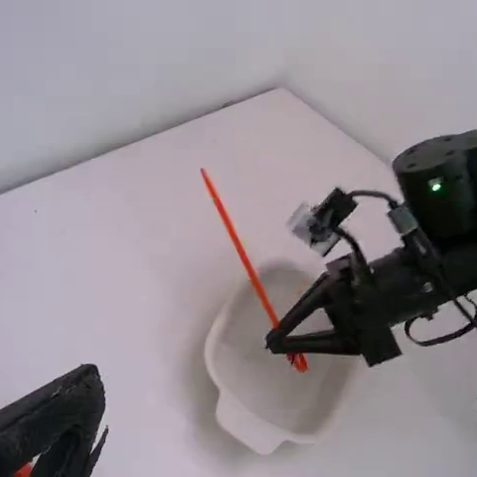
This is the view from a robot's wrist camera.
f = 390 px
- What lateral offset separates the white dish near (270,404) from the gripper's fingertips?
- left by 0.021 metres
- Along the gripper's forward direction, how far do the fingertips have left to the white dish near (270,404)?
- 0.195 metres
